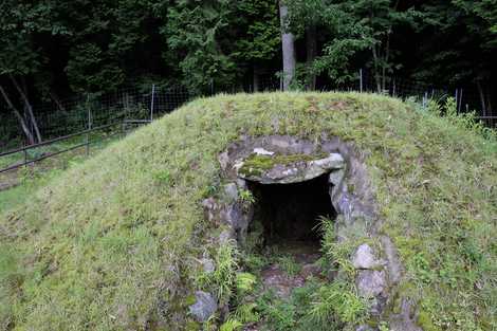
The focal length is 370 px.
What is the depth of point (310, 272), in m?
5.367
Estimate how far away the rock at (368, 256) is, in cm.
430.5
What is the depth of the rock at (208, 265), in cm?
443.0
